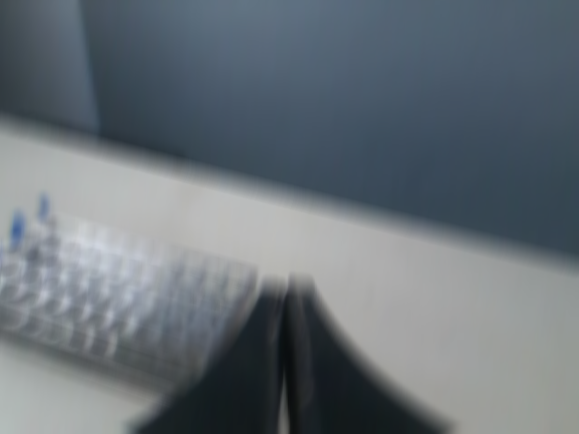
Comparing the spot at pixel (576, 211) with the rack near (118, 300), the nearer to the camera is the rack near (118, 300).
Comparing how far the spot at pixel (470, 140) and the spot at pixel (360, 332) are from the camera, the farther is the spot at pixel (470, 140).
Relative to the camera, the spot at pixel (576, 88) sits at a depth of 0.768 metres.
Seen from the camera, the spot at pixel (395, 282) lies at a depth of 0.592 metres.
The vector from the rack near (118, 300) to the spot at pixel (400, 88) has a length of 0.666 metres.
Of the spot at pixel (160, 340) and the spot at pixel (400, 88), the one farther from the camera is the spot at pixel (400, 88).
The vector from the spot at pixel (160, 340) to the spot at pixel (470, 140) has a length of 0.716 metres.
